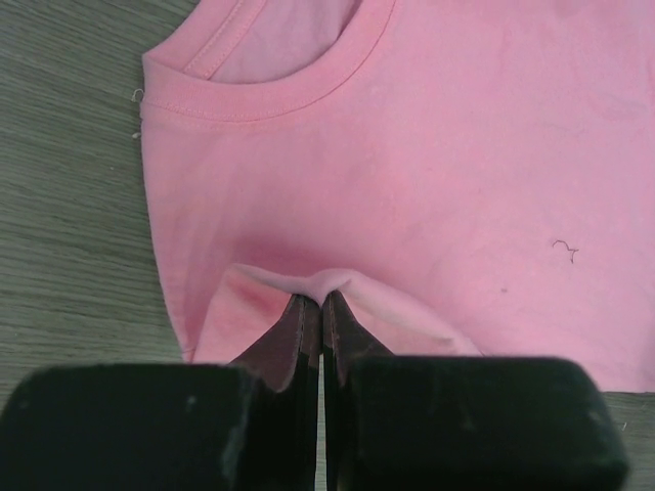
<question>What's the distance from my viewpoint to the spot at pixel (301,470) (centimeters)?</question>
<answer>7.4</answer>
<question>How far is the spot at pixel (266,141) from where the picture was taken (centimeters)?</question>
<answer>20.5</answer>
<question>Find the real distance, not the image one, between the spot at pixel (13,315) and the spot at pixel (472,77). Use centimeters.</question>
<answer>28.1</answer>
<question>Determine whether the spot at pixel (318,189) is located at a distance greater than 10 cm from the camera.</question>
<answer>yes</answer>
